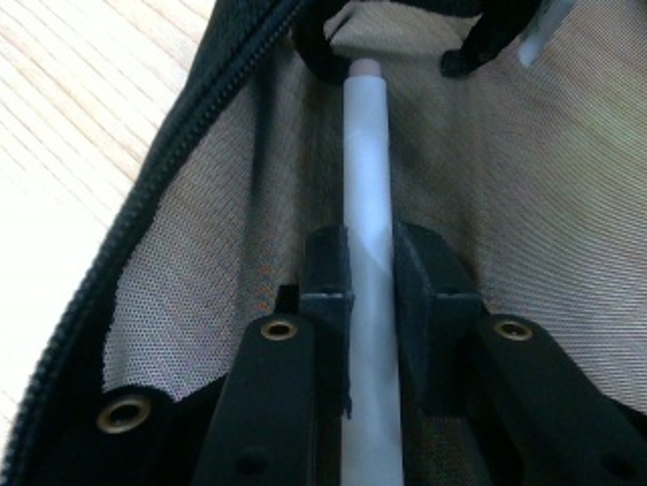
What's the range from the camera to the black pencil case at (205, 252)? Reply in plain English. The distance between the camera and the black pencil case at (205, 252) comes out to 0.126 metres.
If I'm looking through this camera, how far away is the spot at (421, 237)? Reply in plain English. The estimated depth of the spot at (421, 237) from the camera is 0.091 metres.
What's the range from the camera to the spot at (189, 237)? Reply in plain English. The spot at (189, 237) lies at roughly 0.126 metres from the camera.
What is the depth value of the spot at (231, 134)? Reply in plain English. Measured from the camera, the spot at (231, 134) is 0.135 metres away.
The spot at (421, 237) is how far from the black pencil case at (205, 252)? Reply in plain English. The black pencil case at (205, 252) and the spot at (421, 237) sit about 0.065 metres from each other.
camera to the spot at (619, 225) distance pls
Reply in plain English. Along the camera's viewing axis, the spot at (619, 225) is 0.131 metres out.
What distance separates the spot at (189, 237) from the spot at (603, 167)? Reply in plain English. The distance from the spot at (189, 237) to the spot at (603, 167) is 0.128 metres.
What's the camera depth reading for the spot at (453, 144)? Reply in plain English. In camera coordinates, the spot at (453, 144) has a depth of 0.136 metres.
